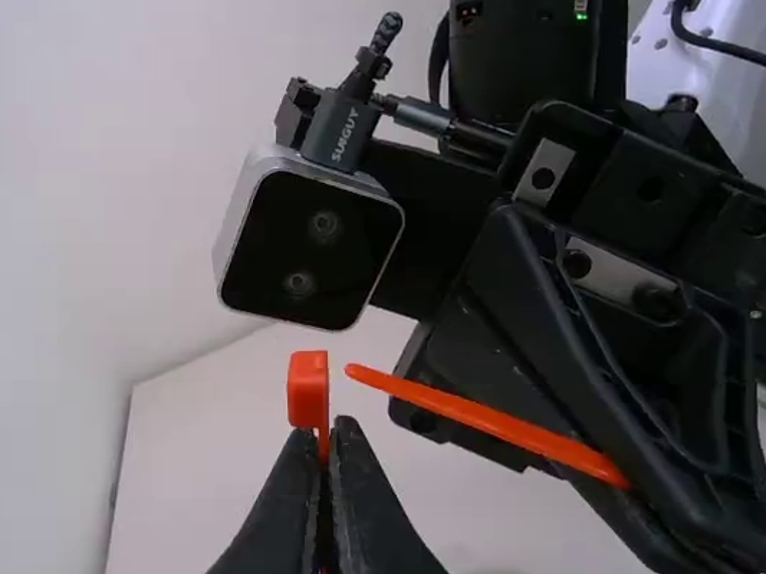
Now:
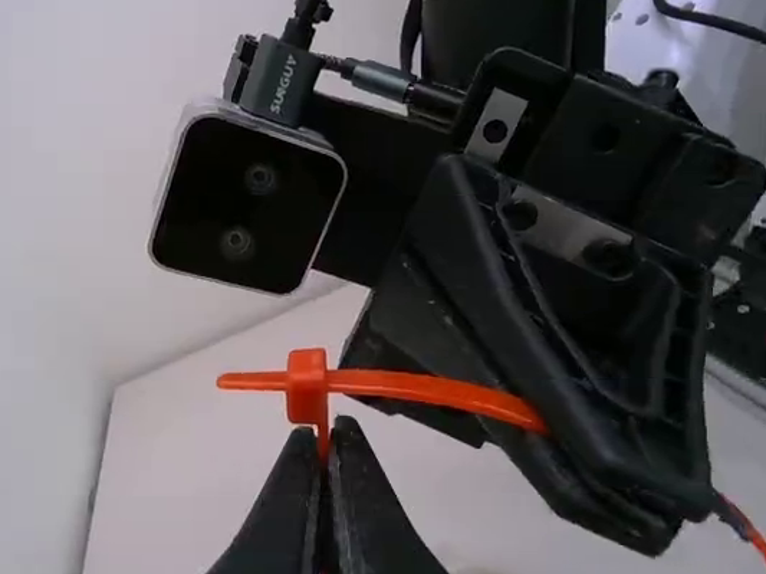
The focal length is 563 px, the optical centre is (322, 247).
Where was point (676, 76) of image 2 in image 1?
[695, 101]
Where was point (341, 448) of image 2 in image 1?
on the gripper
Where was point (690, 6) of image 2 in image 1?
[708, 32]
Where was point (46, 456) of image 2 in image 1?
[69, 455]
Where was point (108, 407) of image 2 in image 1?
[127, 406]
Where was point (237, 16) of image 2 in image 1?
[255, 22]
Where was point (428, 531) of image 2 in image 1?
[445, 532]
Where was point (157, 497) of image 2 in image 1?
[177, 495]
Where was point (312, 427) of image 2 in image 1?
on the gripper
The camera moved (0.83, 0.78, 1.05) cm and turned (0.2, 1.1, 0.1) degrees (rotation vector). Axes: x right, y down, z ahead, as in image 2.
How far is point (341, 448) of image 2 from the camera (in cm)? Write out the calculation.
Match in image 1: it moves with the camera, so can't triangulate
Estimated depth ≈ 8.0 cm
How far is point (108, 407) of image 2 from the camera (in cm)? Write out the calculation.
Match in image 1: (127, 406)
Lens distortion: small
With the camera's turn undone = (127, 406) rotated by (-0.2, -1.1, -0.1) degrees = (115, 410)
Shift in x = 115 - 108 = 7 px, too small to triangulate
Estimated depth ≈ 91.7 cm
